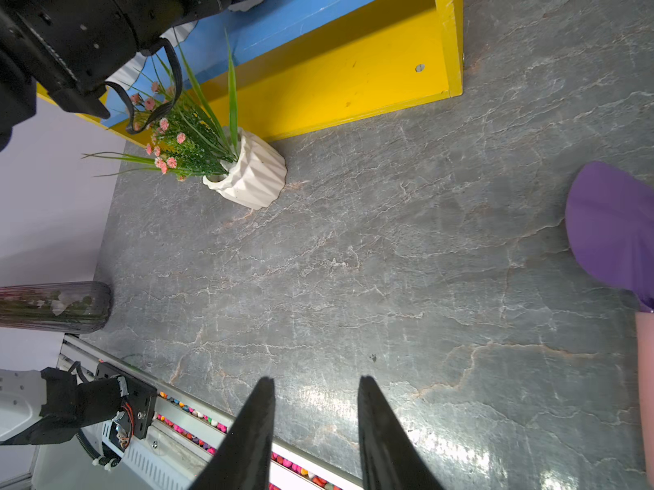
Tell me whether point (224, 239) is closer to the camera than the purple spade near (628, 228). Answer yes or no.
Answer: no
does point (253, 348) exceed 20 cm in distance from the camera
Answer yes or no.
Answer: yes
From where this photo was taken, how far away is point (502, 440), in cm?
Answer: about 23.1 cm
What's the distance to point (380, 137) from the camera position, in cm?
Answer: about 33.1 cm
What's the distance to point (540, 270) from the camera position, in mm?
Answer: about 239 mm
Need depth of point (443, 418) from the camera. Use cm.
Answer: about 25.2 cm
